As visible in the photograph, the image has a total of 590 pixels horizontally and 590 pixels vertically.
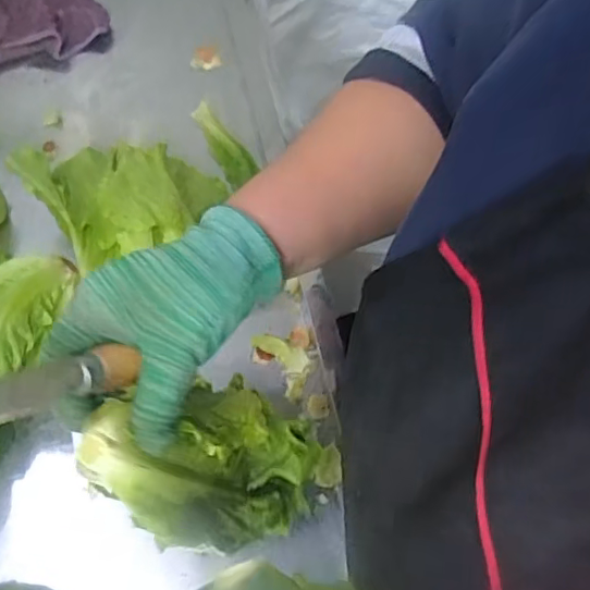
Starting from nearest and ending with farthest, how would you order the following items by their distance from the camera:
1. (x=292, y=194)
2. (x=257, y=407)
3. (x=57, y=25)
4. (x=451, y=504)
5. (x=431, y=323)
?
(x=451, y=504) → (x=431, y=323) → (x=292, y=194) → (x=257, y=407) → (x=57, y=25)

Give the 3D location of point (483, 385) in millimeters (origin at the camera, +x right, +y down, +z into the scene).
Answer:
(70, 36, 239)

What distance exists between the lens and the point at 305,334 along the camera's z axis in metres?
0.505

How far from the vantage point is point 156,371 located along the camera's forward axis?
0.909 feet

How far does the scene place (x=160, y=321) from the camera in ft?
0.924

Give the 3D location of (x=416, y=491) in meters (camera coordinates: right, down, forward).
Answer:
(0.049, 0.082, 0.251)

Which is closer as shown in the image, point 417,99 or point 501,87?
point 501,87

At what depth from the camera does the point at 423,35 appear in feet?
1.145

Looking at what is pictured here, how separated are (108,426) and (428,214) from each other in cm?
16.3

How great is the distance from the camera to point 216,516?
33.2 cm

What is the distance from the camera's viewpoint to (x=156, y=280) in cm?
28.6

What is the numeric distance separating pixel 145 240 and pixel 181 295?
0.195 metres

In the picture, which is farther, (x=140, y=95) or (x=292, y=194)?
(x=140, y=95)

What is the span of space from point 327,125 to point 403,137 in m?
0.038

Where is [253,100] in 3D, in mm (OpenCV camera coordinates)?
(-41, -168, 591)

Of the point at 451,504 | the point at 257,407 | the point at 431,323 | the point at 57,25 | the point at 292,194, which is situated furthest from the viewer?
the point at 57,25

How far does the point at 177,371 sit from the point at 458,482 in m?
0.129

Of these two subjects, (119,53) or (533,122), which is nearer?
(533,122)

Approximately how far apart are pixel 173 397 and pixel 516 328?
146mm

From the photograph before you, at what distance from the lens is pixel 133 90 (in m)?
0.598

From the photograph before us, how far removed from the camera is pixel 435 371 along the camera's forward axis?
0.257 m

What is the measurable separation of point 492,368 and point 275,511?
7.00 inches

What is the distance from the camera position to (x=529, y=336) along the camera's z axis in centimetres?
23.2
